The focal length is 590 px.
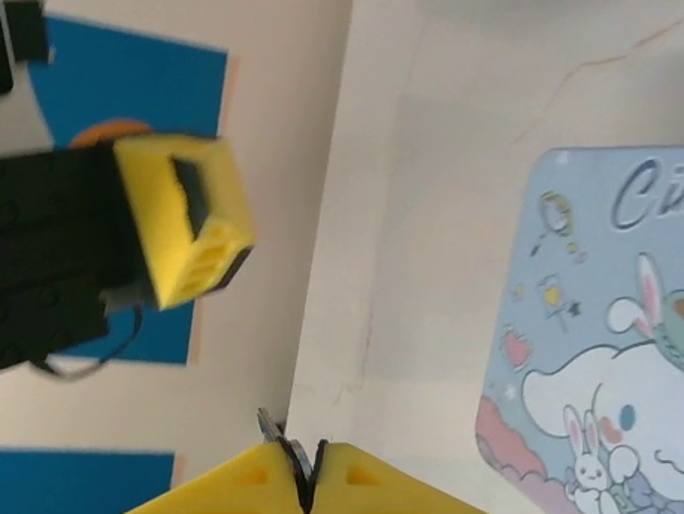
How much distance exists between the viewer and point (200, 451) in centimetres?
80.1

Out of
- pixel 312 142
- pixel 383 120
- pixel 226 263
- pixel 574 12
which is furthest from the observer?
pixel 312 142

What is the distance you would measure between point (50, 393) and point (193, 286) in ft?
2.12

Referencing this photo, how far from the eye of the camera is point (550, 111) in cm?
35.1

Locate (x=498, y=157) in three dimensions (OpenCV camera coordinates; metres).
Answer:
(0.102, -0.065, 0.395)

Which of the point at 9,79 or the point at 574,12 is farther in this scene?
the point at 574,12

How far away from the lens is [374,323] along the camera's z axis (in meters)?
0.54

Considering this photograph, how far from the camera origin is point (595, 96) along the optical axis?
31.9 cm

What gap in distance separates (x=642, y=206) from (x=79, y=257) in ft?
0.61

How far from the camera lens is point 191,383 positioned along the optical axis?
78.2 centimetres

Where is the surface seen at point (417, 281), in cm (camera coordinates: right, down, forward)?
(6.0, 2.0, 47.7)

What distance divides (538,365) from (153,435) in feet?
2.21

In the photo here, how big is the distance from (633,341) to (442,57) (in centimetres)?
35.3

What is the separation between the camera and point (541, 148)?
355 millimetres

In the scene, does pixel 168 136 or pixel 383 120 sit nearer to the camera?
pixel 168 136

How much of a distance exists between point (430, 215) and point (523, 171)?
11.2 centimetres

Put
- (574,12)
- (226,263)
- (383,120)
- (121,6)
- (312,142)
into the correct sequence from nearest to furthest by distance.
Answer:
(226,263)
(574,12)
(383,120)
(121,6)
(312,142)

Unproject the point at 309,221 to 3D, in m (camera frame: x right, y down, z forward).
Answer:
(-0.045, -0.048, 0.806)

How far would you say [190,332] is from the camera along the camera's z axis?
0.77 m

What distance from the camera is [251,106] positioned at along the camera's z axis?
2.495 ft

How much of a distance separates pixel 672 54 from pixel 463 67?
0.623ft

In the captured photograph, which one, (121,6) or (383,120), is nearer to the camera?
(383,120)

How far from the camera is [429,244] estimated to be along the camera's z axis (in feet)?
1.53
